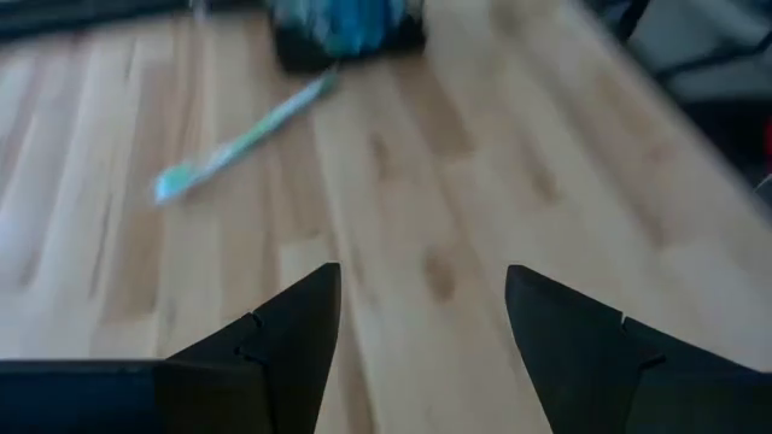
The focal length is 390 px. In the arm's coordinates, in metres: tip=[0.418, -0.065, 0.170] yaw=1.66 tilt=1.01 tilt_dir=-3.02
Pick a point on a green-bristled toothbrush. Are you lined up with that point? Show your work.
Green-bristled toothbrush: at (188, 174)
Spot straight below the gripper: (421, 412)
Gap right in the picture ~ -0.187 m
Gap up in the picture ~ 0.182 m
Picture right, in the arm's axes = (cos(yaw), sin(yaw)) = (cos(1.66), sin(1.66)) = (-0.089, 0.996)
Picture up, in the arm's axes = (-sin(yaw), cos(yaw)) = (-0.996, -0.089)
Move = gap right * picture right + gap up * picture up = -0.187 * (-0.089, 0.996) + 0.182 * (-0.996, -0.089) = (-0.165, -0.202) m
New position = tip + move = (0.418, -0.065) + (-0.165, -0.202) = (0.253, -0.267) m
Length of the move = sqrt((-0.165)**2 + (-0.202)**2) = 0.261 m
Lined up (within 0.02 m)? 0.261 >= 0.02, so no
